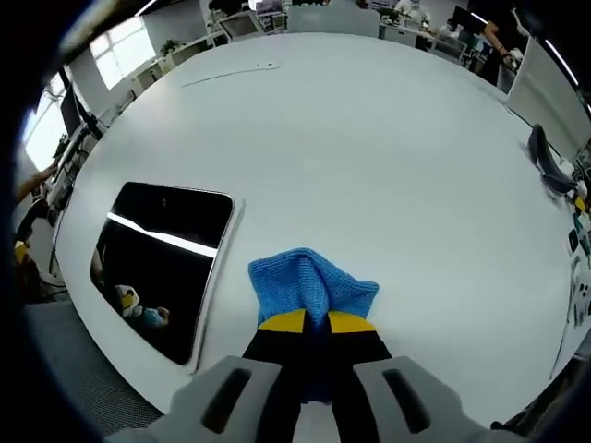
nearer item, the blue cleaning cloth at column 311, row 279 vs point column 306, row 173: The blue cleaning cloth at column 311, row 279.
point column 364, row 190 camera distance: 6.2 inches.
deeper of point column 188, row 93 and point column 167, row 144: Point column 188, row 93.
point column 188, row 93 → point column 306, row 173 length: 15.2 inches.
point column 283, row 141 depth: 7.4 inches.
